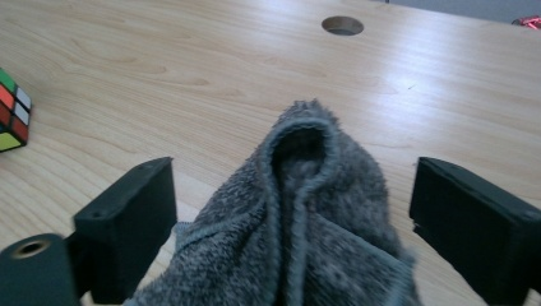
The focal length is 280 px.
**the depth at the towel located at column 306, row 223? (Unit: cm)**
about 7.3 centimetres

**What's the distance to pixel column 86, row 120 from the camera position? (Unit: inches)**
about 9.1 inches

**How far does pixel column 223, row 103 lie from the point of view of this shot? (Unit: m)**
about 0.243 metres

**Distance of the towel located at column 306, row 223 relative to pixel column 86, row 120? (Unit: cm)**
about 23.3 centimetres

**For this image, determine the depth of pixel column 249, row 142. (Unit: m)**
about 0.214 metres

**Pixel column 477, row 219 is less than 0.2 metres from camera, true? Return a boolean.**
true

